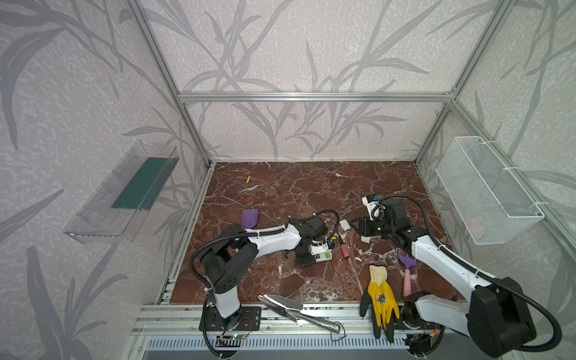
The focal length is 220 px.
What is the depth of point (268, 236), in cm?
54.6
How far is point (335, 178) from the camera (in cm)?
117.8
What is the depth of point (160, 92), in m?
0.882
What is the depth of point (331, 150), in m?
1.245
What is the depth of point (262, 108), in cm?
104.2
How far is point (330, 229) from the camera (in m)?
0.980
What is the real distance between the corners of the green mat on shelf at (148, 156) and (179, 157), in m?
0.129
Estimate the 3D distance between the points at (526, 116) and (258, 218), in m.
1.023
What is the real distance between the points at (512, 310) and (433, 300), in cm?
19.6
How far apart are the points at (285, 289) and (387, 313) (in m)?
0.359
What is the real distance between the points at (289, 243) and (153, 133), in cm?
68.7
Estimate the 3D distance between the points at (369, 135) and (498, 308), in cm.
89.9
